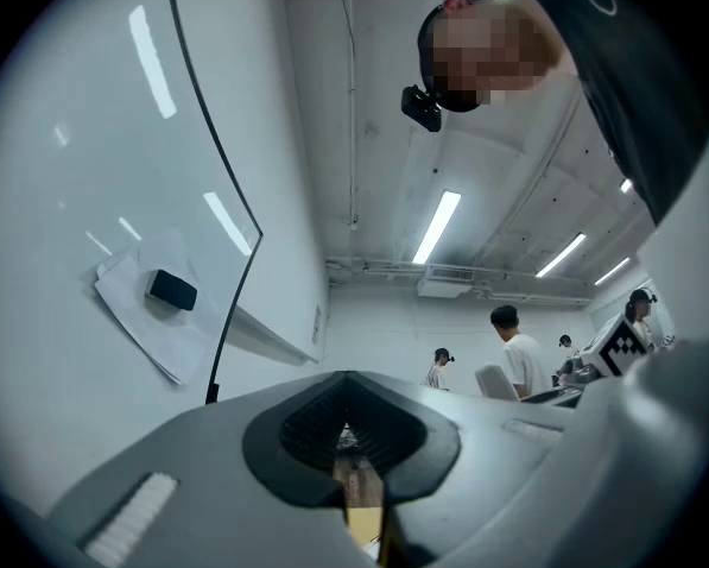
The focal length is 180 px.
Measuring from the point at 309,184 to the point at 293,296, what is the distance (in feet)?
4.236

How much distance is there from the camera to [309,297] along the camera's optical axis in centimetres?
216.1

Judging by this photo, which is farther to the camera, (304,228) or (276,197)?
(304,228)

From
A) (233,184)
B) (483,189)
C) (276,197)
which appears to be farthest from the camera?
(483,189)

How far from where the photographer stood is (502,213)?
2.372 meters

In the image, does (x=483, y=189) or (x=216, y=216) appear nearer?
(x=216, y=216)

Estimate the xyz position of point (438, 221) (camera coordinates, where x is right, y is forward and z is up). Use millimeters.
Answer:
(1003, 1971, 746)

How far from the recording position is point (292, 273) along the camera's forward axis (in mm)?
1548

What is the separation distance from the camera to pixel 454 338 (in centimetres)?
333.4

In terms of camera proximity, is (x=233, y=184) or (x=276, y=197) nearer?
(x=233, y=184)

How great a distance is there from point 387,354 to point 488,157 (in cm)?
345.7

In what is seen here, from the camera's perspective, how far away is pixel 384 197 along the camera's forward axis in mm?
2315

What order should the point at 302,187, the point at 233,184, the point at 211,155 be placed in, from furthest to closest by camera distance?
the point at 302,187 > the point at 233,184 > the point at 211,155

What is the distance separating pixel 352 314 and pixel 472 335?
2608 millimetres

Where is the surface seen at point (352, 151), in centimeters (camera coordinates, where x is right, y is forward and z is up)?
(-1.8, 154.4, 130.8)

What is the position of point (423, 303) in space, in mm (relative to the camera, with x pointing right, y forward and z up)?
(1474, 3686, -415)

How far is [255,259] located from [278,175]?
64.8 cm

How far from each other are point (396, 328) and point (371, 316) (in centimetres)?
54.5

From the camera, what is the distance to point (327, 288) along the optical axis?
11.299 ft

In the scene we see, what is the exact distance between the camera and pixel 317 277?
2638mm

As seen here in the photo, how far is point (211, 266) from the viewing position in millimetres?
418

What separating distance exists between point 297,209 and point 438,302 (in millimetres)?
3381

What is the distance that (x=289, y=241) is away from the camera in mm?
1424
